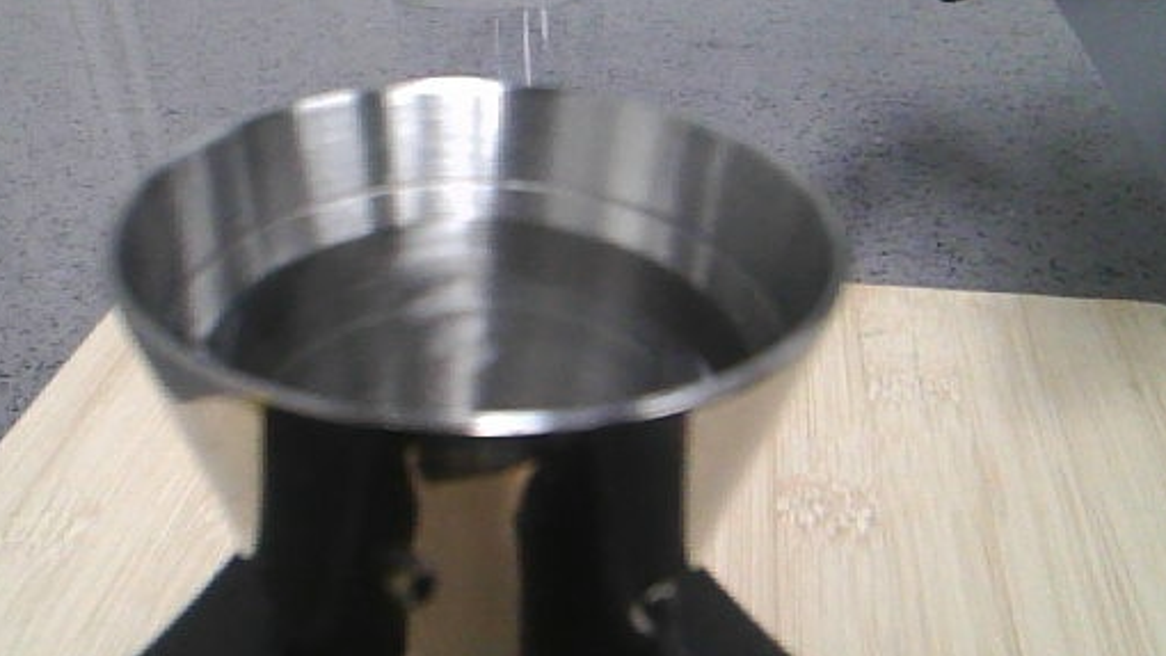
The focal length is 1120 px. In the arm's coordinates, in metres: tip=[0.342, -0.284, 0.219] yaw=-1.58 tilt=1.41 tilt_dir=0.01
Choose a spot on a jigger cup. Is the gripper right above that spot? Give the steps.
Jigger cup: pixel (474, 330)
Where the gripper would land: (459, 546)
Gap right in the picture ≈ 0.003 m
Gap up in the picture ≈ 0.004 m
Picture right, in the arm's axes = (cos(yaw), sin(yaw)) = (cos(-1.58), sin(-1.58)) = (-0.009, -1.000)
Picture up, in the arm's axes = (-sin(yaw), cos(yaw)) = (1.000, -0.009)
Move = gap right * picture right + gap up * picture up = 0.003 * (-0.009, -1.000) + 0.004 * (1.000, -0.009) = (0.004, -0.003) m
Goal = tip + move = (0.342, -0.284) + (0.004, -0.003) = (0.346, -0.287) m
Length of the move = sqrt(0.004^2 + (-0.003)^2) = 0.005 m
Lined up (within 0.02 m)? 0.005 < 0.02, so yes
